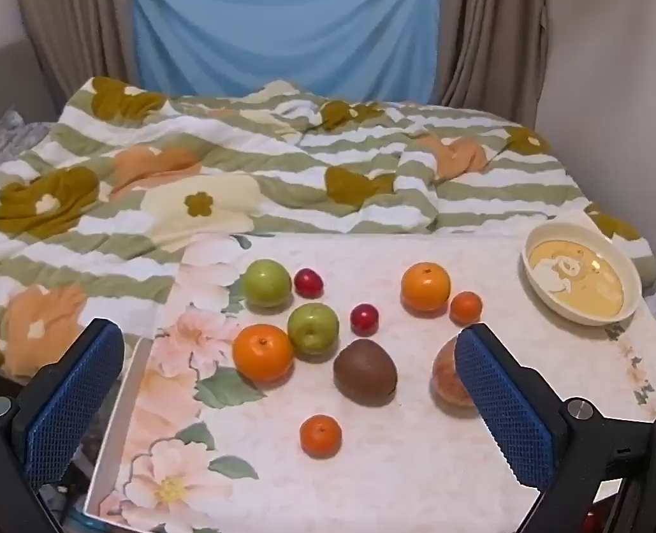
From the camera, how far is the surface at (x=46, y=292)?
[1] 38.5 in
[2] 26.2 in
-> 2
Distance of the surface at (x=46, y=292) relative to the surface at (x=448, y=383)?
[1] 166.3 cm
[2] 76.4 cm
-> 2
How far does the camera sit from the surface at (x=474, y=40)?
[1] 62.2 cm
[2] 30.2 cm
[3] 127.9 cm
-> 3
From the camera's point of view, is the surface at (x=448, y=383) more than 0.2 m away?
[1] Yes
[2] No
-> 1
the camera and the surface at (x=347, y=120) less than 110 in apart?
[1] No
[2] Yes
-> 2
